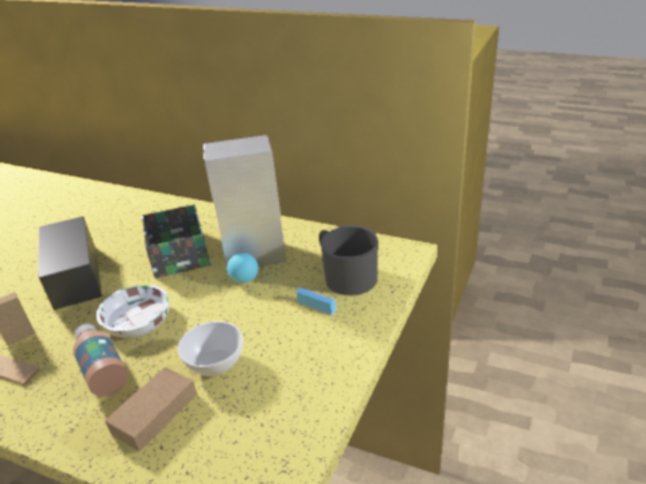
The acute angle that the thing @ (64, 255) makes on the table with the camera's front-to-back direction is 19°.
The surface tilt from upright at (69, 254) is 90°.
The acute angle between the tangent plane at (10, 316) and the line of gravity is 0°.
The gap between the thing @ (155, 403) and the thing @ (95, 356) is 4 cm.
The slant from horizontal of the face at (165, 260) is 90°.
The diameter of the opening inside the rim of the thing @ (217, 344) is 9 cm.
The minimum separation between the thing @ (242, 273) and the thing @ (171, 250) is 6 cm.
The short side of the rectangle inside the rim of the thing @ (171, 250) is 9 cm.
